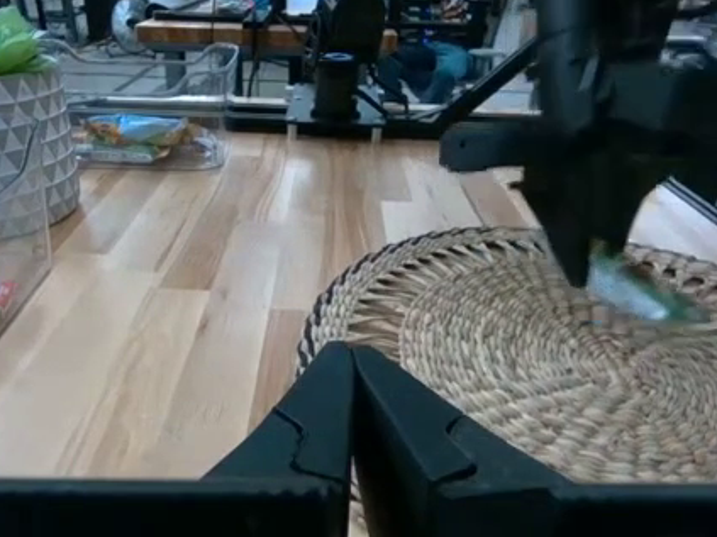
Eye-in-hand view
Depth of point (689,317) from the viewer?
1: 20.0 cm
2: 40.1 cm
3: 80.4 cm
2: 40.1 cm
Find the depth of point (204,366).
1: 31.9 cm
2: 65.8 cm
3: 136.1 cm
1: 31.9 cm
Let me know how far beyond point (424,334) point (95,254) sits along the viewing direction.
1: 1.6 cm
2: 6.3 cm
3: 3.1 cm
2: 6.3 cm
